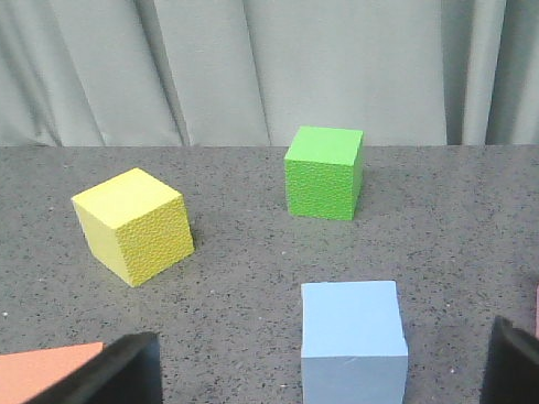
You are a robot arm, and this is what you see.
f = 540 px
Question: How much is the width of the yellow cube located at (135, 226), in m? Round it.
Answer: 0.09

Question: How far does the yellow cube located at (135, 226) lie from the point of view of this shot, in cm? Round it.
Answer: 40

